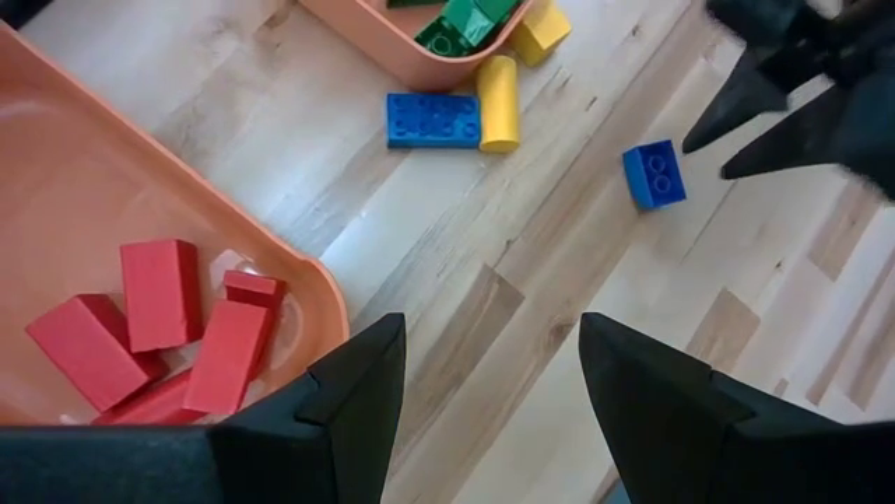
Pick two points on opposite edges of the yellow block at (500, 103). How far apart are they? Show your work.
Actual span: about 2.6 cm
Edges: (480, 105), (517, 103)
Span in pixels = sqrt((517 - 480)^2 + (105 - 103)^2) = 37 px
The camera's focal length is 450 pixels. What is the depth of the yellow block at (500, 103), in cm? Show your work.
Depth = focal length * actual span / span in pixels = 450 * 2.6 / 37 = 31.6 cm
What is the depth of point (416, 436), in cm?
30.9
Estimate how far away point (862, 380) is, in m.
0.394
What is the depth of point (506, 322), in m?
0.329
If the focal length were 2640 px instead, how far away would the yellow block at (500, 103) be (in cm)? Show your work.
Depth = focal length * actual span / span in pixels = 2640 * 2.6 / 37 = 185.5 cm
